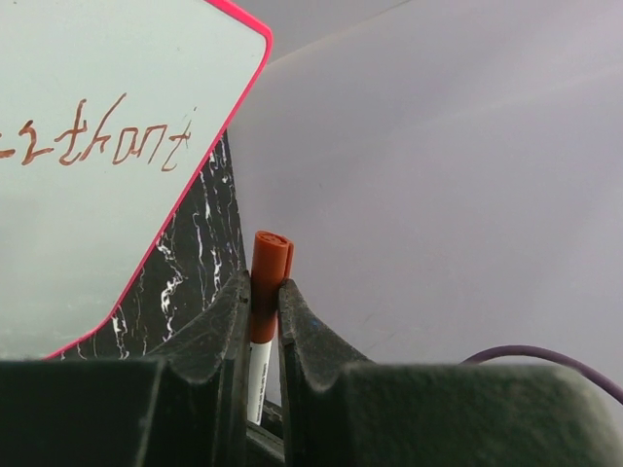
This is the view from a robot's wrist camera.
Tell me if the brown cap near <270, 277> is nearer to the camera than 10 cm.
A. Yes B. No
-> B.
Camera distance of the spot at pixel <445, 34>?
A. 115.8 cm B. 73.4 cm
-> B.
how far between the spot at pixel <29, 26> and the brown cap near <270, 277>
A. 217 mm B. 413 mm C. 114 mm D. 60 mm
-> C.
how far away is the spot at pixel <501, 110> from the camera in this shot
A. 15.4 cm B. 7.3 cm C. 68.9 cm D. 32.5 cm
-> C.
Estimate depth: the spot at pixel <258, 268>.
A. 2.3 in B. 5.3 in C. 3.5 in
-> B.
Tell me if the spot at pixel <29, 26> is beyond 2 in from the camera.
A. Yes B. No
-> A.
